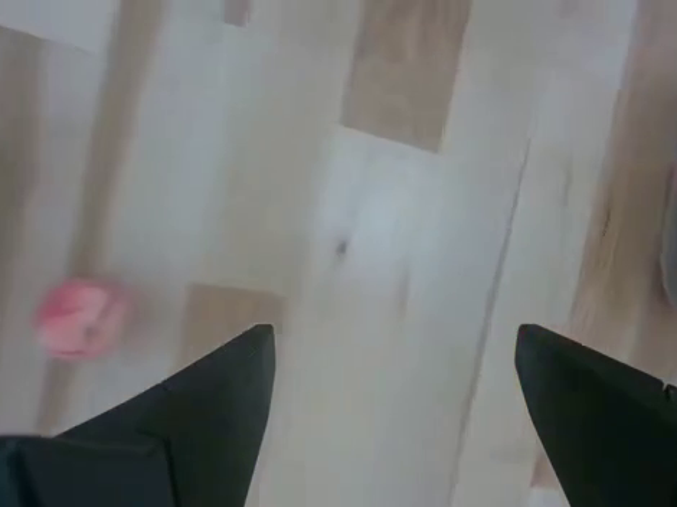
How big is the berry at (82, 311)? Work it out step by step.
Actual size ~ 2.6 cm
Edges: (82, 278), (82, 357)
Size in the image = 357 - 278 = 79 px
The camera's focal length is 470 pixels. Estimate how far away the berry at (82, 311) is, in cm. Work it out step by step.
Distance = focal length * actual size / size in the image = 470 * 2.6 / 79 = 15.5 cm
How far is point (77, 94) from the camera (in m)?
0.165
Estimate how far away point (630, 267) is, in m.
0.239
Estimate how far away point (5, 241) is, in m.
0.162
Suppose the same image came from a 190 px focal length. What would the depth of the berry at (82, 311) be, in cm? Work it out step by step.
Distance = focal length * actual size / size in the image = 190 * 2.6 / 79 = 6.3 cm
